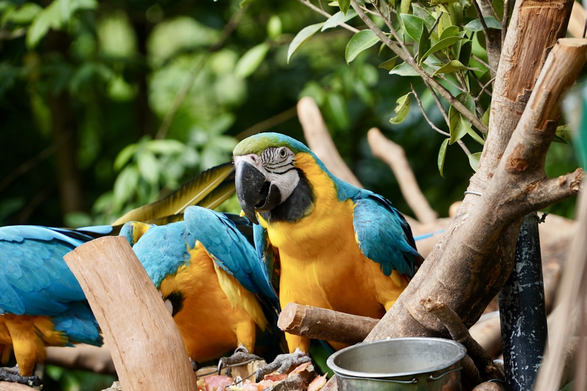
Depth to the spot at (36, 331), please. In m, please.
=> about 1.585 m
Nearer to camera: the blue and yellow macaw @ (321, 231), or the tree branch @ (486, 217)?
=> the tree branch
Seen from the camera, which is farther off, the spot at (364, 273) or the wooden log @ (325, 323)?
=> the spot at (364, 273)
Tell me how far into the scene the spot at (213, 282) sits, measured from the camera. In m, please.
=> about 1.516 m
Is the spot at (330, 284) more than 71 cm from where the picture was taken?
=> yep
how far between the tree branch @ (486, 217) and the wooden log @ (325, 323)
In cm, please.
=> about 25.9 cm
